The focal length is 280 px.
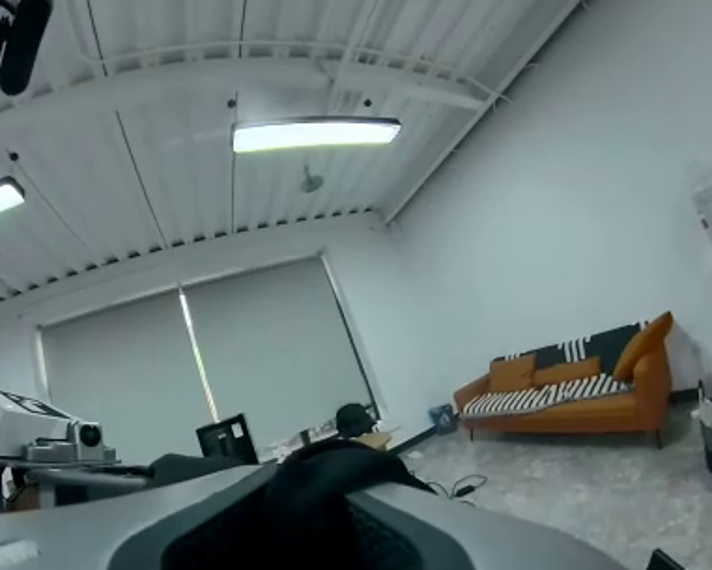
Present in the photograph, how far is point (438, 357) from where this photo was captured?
3.551 meters

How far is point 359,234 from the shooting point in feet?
12.339

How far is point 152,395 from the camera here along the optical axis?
7.410ft

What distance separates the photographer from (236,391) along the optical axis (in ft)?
8.639

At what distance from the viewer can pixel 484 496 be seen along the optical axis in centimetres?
155.4

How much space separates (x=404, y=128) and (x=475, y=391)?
258.6 centimetres

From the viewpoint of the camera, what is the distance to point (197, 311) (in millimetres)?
2772

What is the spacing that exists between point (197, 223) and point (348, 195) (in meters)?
1.707

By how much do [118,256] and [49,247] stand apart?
2.394ft

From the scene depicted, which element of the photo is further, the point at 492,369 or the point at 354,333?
the point at 354,333

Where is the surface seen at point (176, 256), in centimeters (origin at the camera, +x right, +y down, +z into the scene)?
(-191.3, -35.9, 269.5)

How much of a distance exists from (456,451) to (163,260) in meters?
3.593

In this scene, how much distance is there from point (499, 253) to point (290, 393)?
2.576 m

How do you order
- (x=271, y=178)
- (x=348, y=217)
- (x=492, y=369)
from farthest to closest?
1. (x=348, y=217)
2. (x=492, y=369)
3. (x=271, y=178)

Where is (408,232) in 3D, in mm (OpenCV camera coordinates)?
(686, -685, 3785)

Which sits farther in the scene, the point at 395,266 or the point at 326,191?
the point at 395,266

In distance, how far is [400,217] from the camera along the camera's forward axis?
386.3 cm

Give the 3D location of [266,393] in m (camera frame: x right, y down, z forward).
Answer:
(-0.938, 1.153, 2.757)

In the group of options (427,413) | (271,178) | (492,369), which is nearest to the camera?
(271,178)

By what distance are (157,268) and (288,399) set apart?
204.3cm

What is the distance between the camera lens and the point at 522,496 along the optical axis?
55.15 inches

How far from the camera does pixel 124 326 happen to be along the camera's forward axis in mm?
2374

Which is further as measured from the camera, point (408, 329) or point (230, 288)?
point (408, 329)
